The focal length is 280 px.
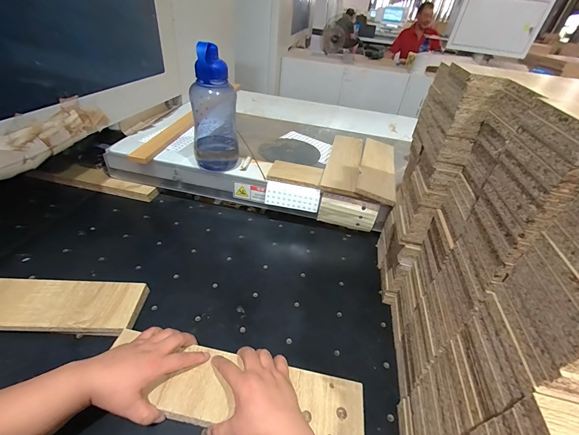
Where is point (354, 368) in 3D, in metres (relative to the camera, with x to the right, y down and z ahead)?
(0.106, 0.246, 0.456)

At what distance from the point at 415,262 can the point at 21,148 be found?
2.513 feet

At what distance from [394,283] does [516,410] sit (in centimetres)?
32.1

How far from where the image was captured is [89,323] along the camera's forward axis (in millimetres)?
450

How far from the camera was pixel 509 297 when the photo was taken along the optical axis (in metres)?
0.253

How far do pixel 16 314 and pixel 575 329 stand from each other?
0.679 metres

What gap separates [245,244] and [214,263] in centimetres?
8.8

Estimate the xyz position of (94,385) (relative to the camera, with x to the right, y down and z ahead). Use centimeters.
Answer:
(-23.3, 20.1, 33.5)

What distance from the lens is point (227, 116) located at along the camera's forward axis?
69.7 cm

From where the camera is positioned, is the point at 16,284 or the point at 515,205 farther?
the point at 16,284

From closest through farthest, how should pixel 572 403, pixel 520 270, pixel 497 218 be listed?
pixel 572 403, pixel 520 270, pixel 497 218

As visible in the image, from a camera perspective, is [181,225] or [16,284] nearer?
[16,284]

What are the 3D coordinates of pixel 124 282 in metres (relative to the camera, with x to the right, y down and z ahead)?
(-0.305, 0.121, 0.518)

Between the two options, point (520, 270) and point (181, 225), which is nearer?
point (520, 270)

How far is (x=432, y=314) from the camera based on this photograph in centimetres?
37.6

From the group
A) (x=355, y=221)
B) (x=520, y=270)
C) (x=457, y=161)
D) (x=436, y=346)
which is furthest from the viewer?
(x=355, y=221)

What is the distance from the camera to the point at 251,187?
0.699 m

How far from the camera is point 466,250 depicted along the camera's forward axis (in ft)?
1.078

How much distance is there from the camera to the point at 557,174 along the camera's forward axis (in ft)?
0.704

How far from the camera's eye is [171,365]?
38.2 cm

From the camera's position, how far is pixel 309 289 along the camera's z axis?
1.885 feet

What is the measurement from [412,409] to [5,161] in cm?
79.2

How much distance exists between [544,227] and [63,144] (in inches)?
33.37
